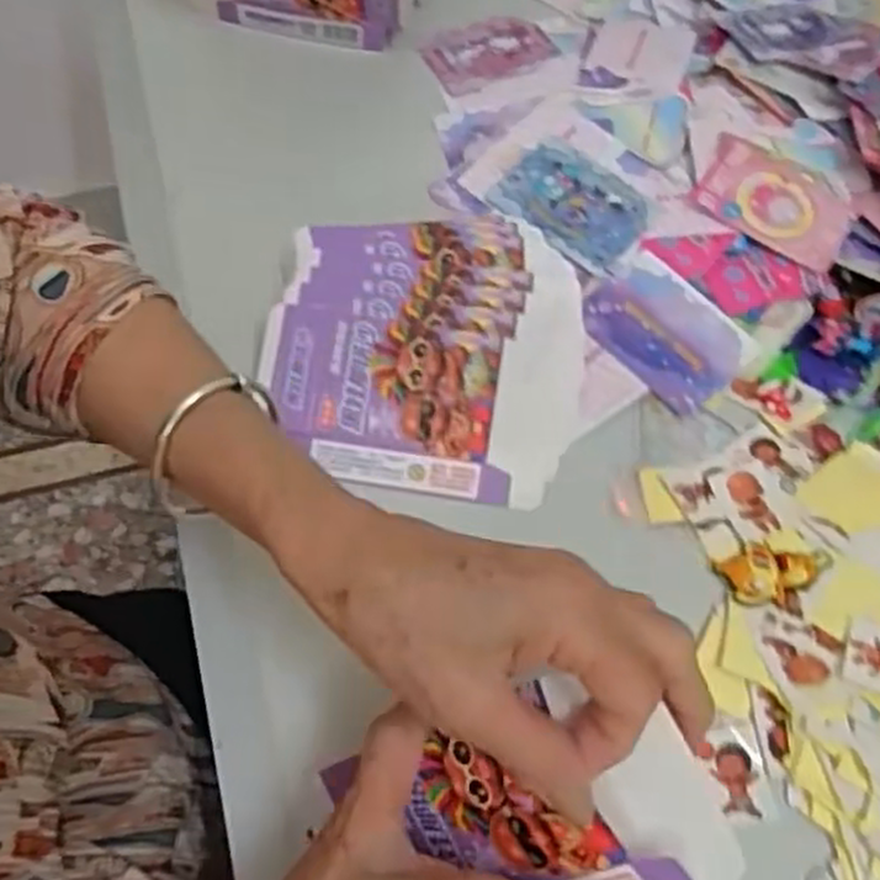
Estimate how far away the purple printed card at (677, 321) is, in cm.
48.0
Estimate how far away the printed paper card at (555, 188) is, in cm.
52.6
